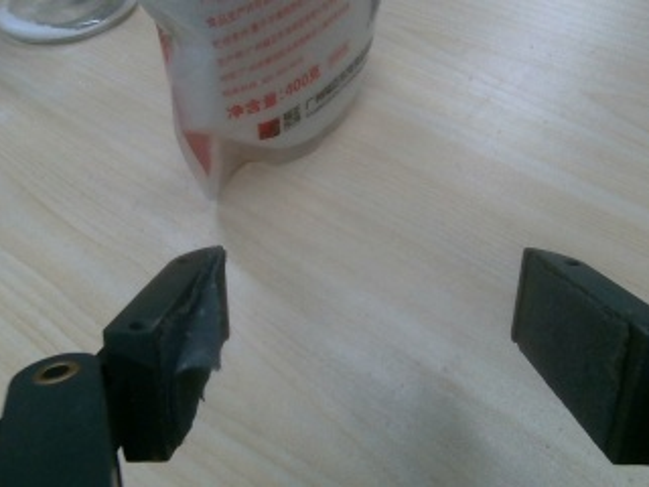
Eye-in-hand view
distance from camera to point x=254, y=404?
The depth is 0.13 m.
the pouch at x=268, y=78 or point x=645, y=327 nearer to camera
point x=645, y=327
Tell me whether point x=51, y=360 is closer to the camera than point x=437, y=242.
Yes.
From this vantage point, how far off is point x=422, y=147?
Maybe 0.19 m.
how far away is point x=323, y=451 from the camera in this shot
The depth is 0.13 m.
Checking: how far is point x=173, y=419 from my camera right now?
Somewhere near 0.07 m.
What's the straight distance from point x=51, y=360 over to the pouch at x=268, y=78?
Around 0.10 m, point to point.
